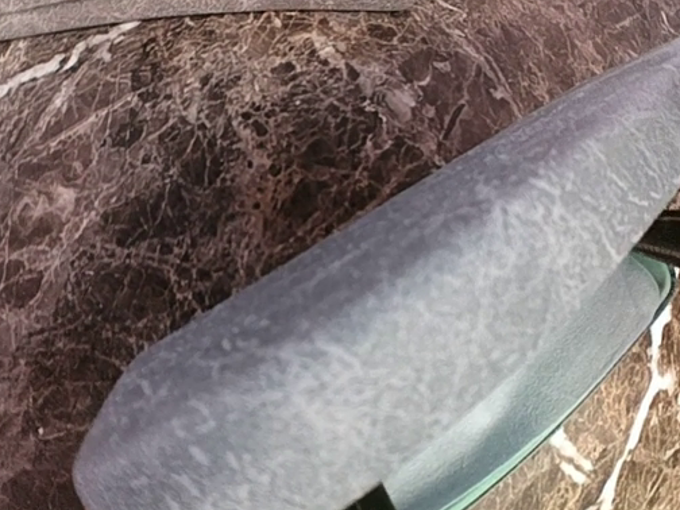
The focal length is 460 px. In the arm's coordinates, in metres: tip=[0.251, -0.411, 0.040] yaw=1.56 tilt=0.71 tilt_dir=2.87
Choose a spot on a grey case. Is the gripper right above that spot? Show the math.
Grey case: at (296, 394)
Where the gripper would land: (314, 448)
Error right in the image ≈ -0.015 m
Error up in the image ≈ 0.024 m
Image right, in the arm's axes = (cos(yaw), sin(yaw)) = (cos(1.56), sin(1.56)) = (0.011, 1.000)
Image up, in the arm's axes = (-sin(yaw), cos(yaw)) = (-1.000, 0.011)
Move = error right × image right + error up × image up = -0.015 × (0.011, 1.000) + 0.024 × (-1.000, 0.011) = (-0.024, -0.015) m
Goal = tip + move = (0.251, -0.411) + (-0.024, -0.015) = (0.227, -0.426) m
Distance to move = √((-0.024)² + (-0.015)²) = 0.028 m
Lined up (within 0.02 m)? 0.028 ≥ 0.02, so no
